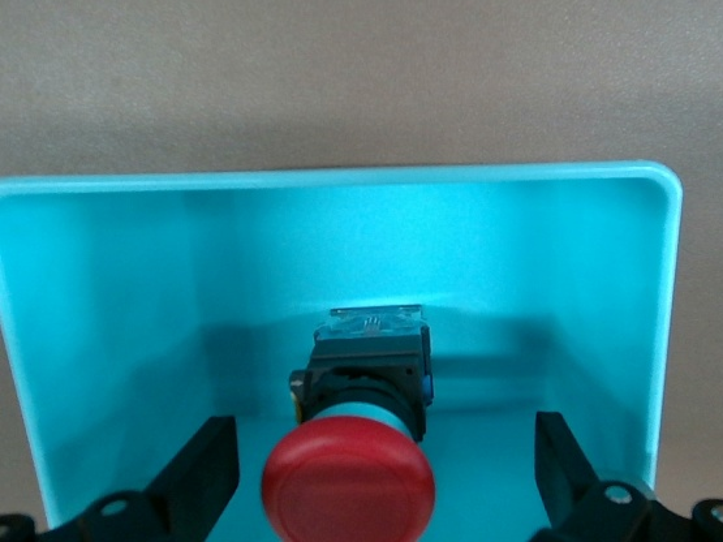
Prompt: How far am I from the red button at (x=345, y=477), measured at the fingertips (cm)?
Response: 5.9cm from the fingertips.

